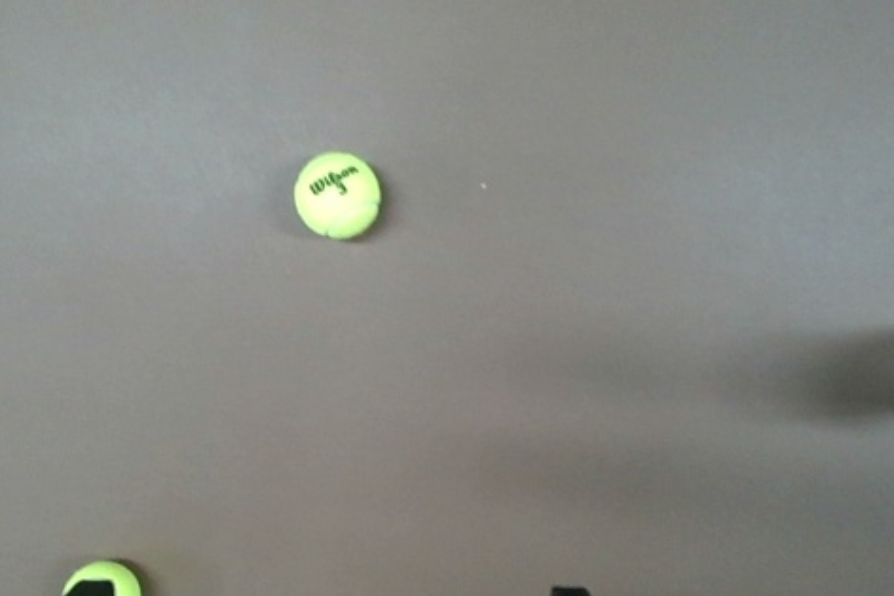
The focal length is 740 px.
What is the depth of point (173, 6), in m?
0.620
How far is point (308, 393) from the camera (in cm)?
66.4
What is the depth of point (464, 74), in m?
0.617
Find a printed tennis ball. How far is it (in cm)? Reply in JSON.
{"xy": [338, 198], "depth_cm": 58.0}
